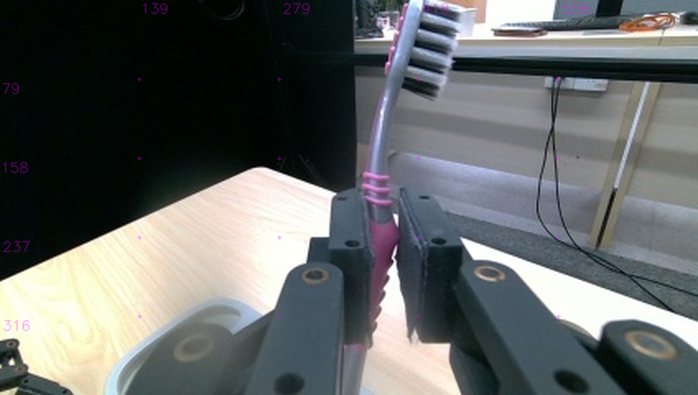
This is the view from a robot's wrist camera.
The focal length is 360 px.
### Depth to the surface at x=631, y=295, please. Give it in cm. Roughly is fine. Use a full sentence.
The range from the camera to the surface at x=631, y=295 is 122 cm.

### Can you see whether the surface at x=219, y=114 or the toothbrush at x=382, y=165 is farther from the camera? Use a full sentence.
As for the surface at x=219, y=114 and the toothbrush at x=382, y=165, the farther away is the surface at x=219, y=114.

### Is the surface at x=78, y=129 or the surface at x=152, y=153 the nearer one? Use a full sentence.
Looking at the surface at x=78, y=129 and the surface at x=152, y=153, the camera sits closer to the surface at x=78, y=129.

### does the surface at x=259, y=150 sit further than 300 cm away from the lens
No.

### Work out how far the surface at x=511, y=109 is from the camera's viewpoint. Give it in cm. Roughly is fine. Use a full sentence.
The camera is separated from the surface at x=511, y=109 by 139 cm.

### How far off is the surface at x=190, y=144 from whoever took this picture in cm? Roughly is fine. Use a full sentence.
Relative to the camera, the surface at x=190, y=144 sits at a depth of 128 cm.

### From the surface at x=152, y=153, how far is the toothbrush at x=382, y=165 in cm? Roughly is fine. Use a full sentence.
In the real scene, the surface at x=152, y=153 and the toothbrush at x=382, y=165 are separated by 129 cm, point to point.

